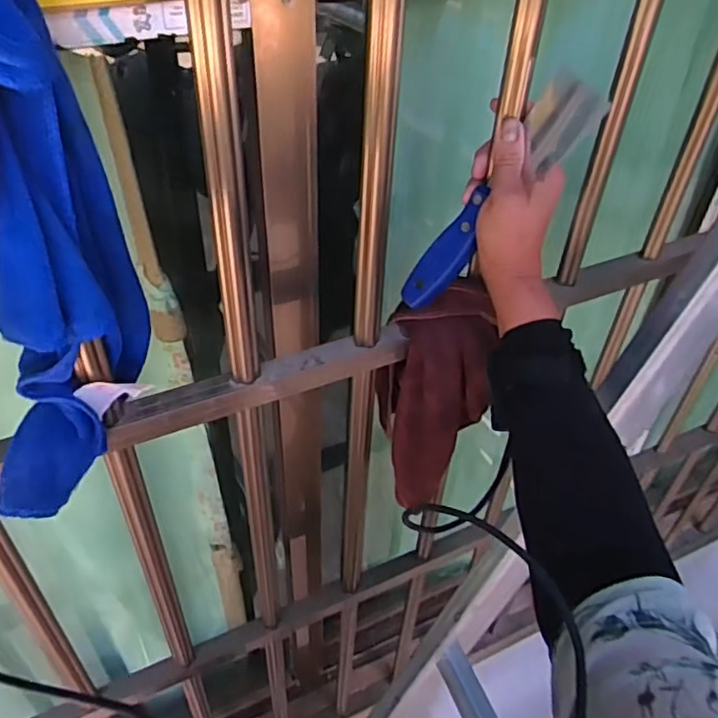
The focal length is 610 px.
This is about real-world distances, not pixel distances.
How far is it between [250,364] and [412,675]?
488 millimetres

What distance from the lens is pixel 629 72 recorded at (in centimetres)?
49.5

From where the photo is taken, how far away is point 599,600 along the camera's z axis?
38.1cm

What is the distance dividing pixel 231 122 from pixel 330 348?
23.0 cm

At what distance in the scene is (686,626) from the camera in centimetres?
36.9

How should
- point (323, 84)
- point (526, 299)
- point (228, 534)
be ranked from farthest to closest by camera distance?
point (228, 534) → point (323, 84) → point (526, 299)

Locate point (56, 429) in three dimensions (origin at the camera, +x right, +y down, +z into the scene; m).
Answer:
(-0.219, 0.051, 0.429)

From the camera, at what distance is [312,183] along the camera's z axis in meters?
0.499

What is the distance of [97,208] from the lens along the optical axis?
1.218 ft

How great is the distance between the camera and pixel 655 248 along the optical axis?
0.664 m

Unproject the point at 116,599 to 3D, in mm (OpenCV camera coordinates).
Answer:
(-356, 350, 883)

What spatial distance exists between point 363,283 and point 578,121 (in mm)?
243

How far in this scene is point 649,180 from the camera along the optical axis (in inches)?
32.09

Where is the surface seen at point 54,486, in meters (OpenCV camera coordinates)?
(-0.217, 0.090, 0.423)

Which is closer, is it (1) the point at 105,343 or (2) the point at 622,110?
(1) the point at 105,343

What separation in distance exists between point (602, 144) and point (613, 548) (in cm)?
33.8

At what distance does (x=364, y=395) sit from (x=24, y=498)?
0.303 metres

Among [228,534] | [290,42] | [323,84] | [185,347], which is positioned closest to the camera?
[290,42]

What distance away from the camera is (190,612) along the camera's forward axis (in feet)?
3.621

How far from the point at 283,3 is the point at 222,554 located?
824mm

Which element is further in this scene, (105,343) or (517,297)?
(517,297)

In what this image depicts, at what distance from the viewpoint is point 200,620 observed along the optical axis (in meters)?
1.115

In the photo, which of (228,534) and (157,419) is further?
(228,534)
